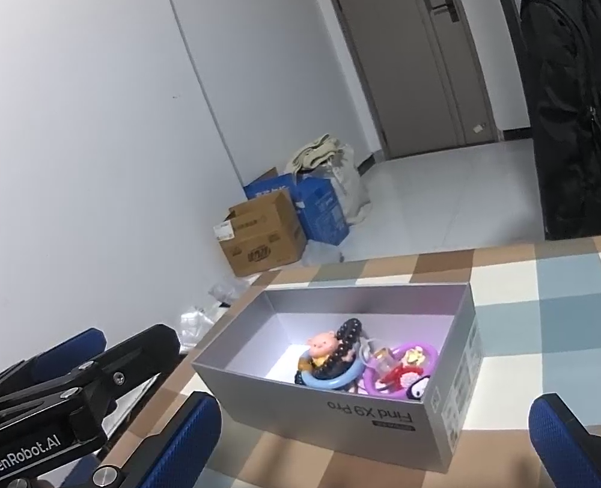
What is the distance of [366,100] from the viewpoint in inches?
98.94

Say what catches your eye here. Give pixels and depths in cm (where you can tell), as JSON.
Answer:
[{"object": "grey open box", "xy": [367, 420], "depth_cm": 16.9}, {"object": "black bead bracelet", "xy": [349, 333]}, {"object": "red charm", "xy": [402, 374], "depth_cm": 22.1}]

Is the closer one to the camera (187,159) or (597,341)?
(597,341)

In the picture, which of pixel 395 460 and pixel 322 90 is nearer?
pixel 395 460

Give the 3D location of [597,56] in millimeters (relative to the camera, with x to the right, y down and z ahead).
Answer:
(331, -244, 295)

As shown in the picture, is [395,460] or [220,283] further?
[220,283]

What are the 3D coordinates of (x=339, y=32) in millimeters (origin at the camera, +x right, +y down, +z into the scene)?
(201, -1504, 2321)

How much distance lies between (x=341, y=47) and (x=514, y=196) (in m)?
1.673

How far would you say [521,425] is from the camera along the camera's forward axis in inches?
6.42

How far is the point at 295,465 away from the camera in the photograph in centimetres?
21.1

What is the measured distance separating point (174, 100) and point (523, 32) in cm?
119.5

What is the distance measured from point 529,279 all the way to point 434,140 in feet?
7.900

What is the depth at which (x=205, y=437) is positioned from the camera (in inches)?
3.57

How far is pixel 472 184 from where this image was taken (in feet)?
5.509

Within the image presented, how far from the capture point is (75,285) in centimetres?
93.2

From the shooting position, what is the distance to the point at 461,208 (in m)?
1.472

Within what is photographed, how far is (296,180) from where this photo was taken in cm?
160.0

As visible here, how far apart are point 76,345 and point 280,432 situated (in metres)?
0.153
